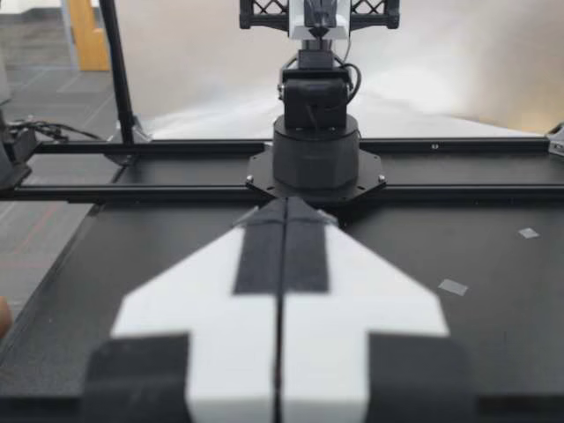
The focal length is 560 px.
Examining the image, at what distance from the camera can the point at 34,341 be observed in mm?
561

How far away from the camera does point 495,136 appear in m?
0.958

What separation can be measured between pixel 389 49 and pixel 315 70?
329 mm

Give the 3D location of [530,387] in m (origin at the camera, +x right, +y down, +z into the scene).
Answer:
(0.217, 0.145, 0.484)

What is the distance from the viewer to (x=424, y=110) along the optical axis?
1.004 m

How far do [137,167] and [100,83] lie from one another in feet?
10.054

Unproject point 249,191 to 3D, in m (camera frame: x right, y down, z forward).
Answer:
(-0.041, -0.039, 0.786)

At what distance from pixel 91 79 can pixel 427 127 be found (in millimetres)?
3271

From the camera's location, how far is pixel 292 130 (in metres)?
0.731

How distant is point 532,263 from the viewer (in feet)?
2.097

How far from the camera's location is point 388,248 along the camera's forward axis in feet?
2.212

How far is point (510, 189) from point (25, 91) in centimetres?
352.0

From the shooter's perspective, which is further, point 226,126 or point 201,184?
point 226,126

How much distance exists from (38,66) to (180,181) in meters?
3.767

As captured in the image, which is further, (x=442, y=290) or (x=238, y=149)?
(x=238, y=149)

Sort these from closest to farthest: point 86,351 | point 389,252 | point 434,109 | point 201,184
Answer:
1. point 86,351
2. point 389,252
3. point 201,184
4. point 434,109

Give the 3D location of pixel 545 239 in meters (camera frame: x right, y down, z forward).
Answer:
(0.323, 0.024, 0.681)

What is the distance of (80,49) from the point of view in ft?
13.073

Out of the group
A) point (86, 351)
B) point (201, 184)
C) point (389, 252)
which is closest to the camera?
point (86, 351)

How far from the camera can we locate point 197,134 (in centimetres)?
100.6

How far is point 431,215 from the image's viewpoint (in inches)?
29.20

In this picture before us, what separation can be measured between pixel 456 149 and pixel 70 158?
673mm

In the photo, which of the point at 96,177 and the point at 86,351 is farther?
the point at 96,177
